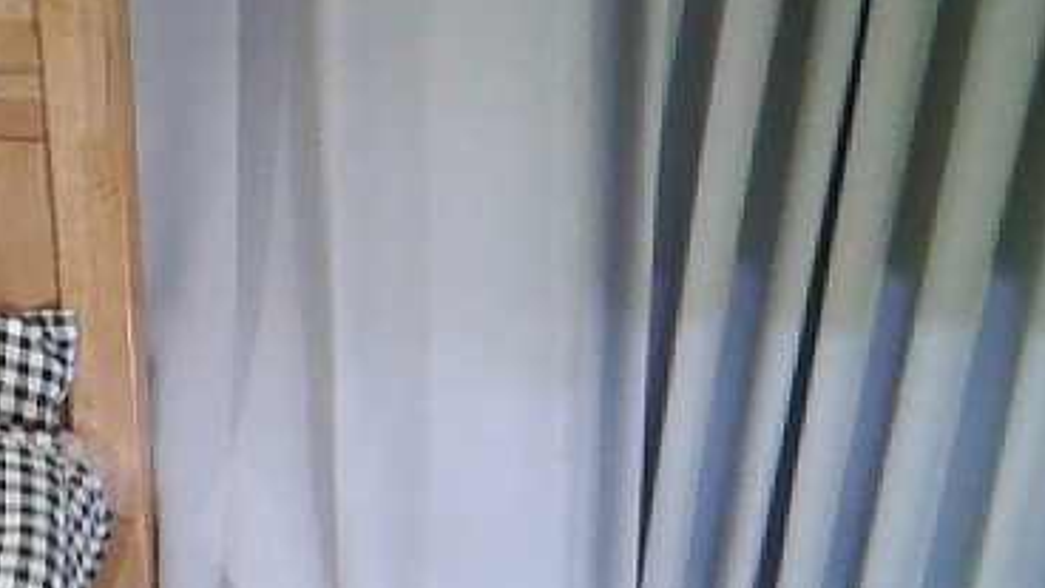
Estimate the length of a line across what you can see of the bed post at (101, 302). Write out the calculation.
Physical size ≈ 6.0 cm
Endpoints: (65, 304), (139, 300)
Size in pixels = √((139 − 65)² + (304 − 300)²) = 74 px
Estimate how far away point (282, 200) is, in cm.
124.7
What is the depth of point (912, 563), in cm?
153.0
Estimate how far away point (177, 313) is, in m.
1.28
